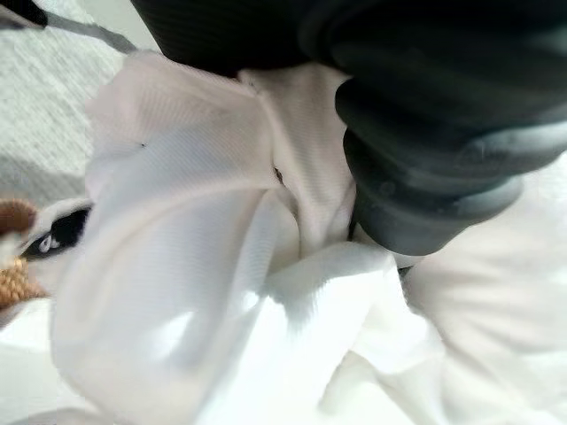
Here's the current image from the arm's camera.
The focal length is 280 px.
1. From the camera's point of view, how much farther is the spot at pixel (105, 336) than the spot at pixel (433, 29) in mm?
24 mm.
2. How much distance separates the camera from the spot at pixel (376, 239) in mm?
73 mm.
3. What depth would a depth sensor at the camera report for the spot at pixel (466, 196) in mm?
63 mm.
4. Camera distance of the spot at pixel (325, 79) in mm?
66 mm.
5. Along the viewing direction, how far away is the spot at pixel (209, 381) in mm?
67 mm.
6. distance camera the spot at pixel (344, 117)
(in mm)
63 mm.
